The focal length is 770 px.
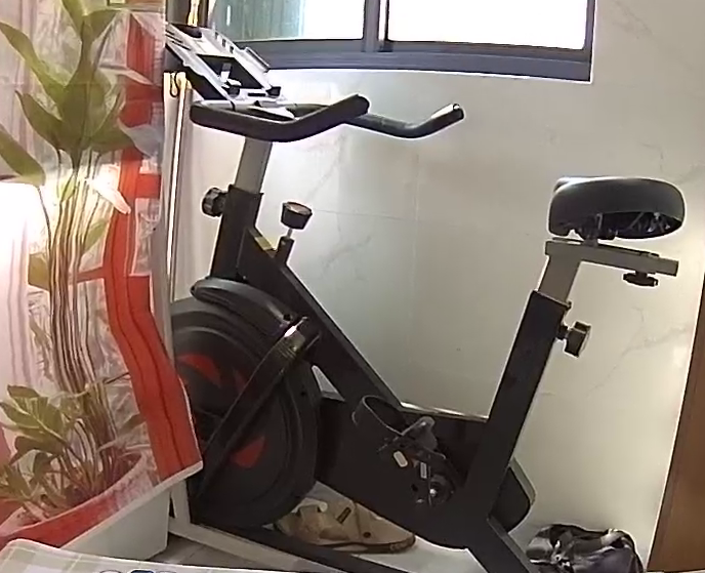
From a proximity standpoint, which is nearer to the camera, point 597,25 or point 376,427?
point 376,427

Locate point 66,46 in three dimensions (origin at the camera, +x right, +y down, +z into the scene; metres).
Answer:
(-0.430, -0.372, 1.064)

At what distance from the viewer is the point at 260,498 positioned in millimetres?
1428

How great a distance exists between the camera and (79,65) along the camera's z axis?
1098 millimetres

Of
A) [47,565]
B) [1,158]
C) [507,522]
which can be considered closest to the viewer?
[47,565]

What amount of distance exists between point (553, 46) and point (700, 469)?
101.0 cm

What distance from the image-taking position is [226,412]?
142.2 centimetres

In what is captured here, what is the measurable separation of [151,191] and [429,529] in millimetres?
767

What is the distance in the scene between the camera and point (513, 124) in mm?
1389

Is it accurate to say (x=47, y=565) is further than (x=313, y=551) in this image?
No

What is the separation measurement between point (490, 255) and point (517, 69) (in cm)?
37.0

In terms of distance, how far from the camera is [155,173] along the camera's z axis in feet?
4.257

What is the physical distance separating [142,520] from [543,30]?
1255 mm

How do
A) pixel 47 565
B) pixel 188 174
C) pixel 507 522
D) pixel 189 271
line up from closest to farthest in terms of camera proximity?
pixel 47 565, pixel 507 522, pixel 189 271, pixel 188 174

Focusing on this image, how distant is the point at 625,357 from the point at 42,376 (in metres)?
1.024

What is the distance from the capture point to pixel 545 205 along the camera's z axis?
1401 mm

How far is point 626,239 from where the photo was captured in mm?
1110

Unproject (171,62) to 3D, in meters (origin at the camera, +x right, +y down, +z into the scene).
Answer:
(-0.316, -0.399, 1.284)

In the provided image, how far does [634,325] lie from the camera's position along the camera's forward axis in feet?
4.395

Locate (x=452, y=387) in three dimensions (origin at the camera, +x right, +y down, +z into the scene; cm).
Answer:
(20.4, 20.6, 154.9)

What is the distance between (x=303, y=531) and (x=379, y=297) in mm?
512

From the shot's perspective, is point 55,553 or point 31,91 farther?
point 31,91

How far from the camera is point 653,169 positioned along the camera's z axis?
1.290m
